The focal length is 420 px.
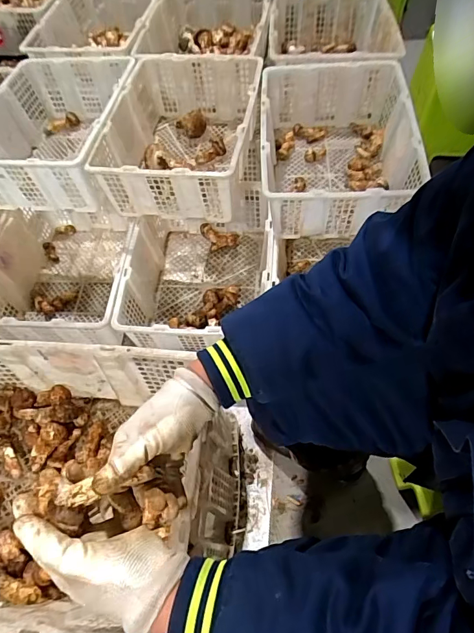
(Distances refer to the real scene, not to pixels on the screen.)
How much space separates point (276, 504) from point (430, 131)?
3.756 feet

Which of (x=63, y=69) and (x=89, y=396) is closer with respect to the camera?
(x=89, y=396)

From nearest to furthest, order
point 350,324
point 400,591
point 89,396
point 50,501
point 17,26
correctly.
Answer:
1. point 400,591
2. point 50,501
3. point 350,324
4. point 89,396
5. point 17,26

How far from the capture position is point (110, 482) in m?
0.36

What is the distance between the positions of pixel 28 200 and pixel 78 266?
22.2 centimetres

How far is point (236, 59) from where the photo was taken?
1184 mm

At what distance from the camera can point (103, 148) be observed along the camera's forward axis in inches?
40.06

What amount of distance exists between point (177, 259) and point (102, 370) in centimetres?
63.2

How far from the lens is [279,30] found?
1.42 metres

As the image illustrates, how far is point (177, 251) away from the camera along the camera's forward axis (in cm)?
124.2

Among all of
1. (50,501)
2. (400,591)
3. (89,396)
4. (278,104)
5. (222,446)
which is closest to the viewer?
(400,591)

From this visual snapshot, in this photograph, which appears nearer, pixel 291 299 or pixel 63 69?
pixel 291 299

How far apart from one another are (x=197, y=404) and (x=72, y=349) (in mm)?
296

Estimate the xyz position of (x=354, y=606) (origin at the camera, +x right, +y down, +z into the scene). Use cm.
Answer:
(8.6, 21.1, 29.5)

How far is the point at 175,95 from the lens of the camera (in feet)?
4.14

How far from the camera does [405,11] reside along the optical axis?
206.3 centimetres

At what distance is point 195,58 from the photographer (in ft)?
3.79

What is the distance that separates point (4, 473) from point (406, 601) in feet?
2.11

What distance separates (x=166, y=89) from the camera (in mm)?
1251

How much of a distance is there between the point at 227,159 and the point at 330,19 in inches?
31.13

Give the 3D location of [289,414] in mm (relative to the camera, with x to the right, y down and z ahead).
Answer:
(64, 118, 498)

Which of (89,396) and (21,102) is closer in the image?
(89,396)

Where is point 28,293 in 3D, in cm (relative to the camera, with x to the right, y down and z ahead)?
(-58.3, -6.3, 117.4)
